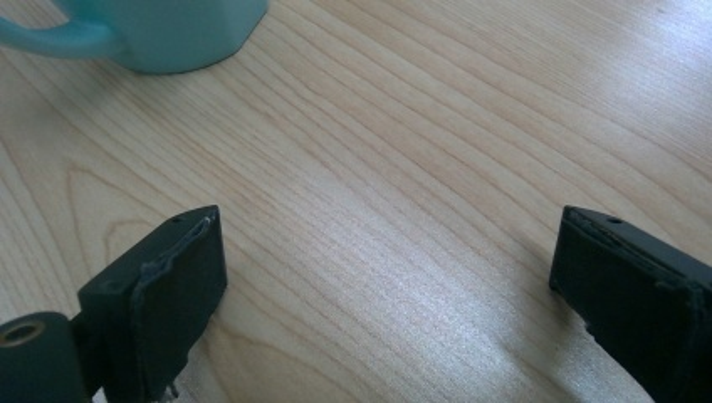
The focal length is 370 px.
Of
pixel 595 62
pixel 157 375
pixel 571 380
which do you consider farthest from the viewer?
pixel 595 62

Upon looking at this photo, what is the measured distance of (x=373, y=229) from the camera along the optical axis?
0.106 meters

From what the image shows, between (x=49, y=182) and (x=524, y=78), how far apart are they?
0.165 metres

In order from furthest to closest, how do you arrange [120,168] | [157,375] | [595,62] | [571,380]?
[595,62] → [120,168] → [571,380] → [157,375]

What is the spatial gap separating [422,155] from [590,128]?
0.059m

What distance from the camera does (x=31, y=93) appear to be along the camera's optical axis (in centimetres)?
13.3

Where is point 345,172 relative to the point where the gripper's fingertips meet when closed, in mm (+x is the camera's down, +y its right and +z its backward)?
(-16, -12, -3)

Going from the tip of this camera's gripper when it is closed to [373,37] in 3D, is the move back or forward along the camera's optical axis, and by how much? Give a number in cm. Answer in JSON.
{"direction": "forward", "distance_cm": 3.2}

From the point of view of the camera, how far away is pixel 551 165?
116 millimetres

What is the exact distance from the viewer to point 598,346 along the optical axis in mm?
91

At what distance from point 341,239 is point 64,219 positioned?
0.275 feet

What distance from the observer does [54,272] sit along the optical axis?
10.1 centimetres

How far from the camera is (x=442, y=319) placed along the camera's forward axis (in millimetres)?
94

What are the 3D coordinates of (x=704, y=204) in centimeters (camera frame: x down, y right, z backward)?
(0.1, 10.5, -10.9)

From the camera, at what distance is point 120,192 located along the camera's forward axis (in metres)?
0.113

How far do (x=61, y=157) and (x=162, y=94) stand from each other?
0.038 metres

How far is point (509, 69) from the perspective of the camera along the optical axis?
0.136 m

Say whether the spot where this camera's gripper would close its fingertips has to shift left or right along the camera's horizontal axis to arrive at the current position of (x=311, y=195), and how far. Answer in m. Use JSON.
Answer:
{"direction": "left", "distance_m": 0.022}

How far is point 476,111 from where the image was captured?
0.126 meters

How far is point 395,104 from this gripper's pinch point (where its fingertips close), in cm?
4.3

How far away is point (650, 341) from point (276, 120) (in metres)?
0.113

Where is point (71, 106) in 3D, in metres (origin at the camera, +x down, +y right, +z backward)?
(-0.034, -0.102, -0.129)

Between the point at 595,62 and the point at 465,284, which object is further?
the point at 595,62

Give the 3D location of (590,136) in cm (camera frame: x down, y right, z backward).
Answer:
(-2.1, 7.8, -12.1)

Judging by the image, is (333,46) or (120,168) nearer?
(120,168)

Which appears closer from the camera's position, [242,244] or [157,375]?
[157,375]

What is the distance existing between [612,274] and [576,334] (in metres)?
0.032
